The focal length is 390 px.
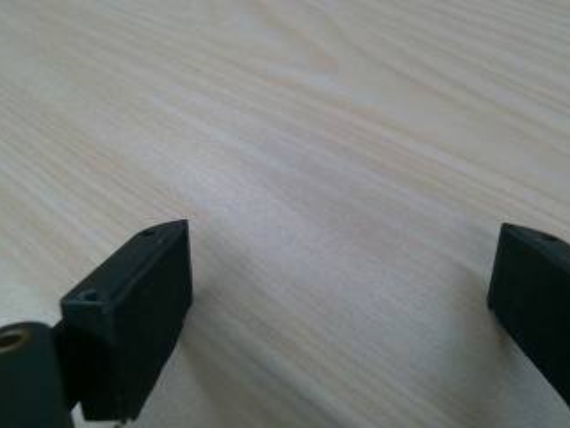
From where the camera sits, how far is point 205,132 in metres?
0.133

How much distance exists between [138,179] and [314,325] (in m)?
0.071

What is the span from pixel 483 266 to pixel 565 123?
66mm

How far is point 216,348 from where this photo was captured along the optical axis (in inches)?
3.92

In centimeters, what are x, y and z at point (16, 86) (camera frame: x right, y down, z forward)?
(-9.8, -4.7, 14.6)

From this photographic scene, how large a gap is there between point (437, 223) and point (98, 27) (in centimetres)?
15.3

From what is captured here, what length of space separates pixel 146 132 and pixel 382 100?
0.083 metres

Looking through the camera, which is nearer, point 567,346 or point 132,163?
point 567,346

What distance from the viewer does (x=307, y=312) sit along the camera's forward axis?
0.103 metres

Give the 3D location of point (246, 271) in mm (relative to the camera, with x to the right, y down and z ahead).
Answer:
(-11, 16, 109)

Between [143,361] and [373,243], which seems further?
[373,243]

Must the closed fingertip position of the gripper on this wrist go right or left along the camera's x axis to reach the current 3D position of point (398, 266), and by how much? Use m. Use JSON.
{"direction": "right", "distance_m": 0.018}

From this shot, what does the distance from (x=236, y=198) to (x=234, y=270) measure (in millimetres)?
23

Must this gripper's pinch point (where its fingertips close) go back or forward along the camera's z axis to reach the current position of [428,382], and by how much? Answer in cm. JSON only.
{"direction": "back", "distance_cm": 1.8}

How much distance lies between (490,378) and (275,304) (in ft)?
0.189

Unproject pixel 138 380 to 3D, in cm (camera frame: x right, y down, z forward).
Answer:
(-2.4, 2.7, 6.3)

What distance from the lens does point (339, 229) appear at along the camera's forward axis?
4.52 inches

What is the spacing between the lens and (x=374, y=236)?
0.113m

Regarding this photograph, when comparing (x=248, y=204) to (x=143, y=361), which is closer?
(x=143, y=361)

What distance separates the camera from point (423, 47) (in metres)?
0.151

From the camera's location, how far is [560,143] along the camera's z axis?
0.127 metres

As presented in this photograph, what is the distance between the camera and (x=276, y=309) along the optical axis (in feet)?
0.341

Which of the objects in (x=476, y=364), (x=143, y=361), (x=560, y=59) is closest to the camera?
(x=143, y=361)

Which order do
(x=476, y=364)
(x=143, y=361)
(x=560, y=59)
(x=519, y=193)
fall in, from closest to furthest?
(x=143, y=361) → (x=476, y=364) → (x=519, y=193) → (x=560, y=59)

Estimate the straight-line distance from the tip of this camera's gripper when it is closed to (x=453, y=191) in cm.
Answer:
4.2

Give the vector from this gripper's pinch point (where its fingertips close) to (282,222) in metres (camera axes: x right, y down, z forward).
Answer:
(-0.015, -0.004, 0.004)

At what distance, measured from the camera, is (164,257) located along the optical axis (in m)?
0.073
